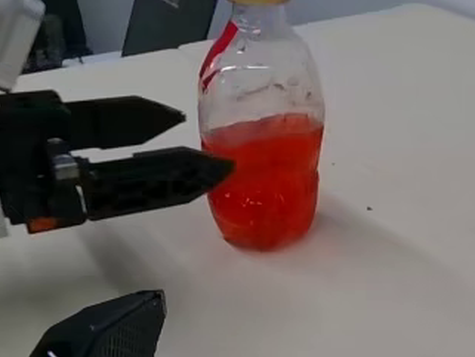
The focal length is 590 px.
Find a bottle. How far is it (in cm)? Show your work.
Pixel: (259, 88)
Edges: (199, 105), (323, 105)
Span in pixels = 323 - 199 = 124 px
Physical span ≈ 6.6 cm
Distance from the camera = focal length · physical span / span in pixels = 590 · 6.6 / 124 = 31.4 cm
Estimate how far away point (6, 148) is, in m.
0.254
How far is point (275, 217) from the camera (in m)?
0.329
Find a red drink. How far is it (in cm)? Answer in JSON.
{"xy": [264, 208], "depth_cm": 32.3}
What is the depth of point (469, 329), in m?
0.299
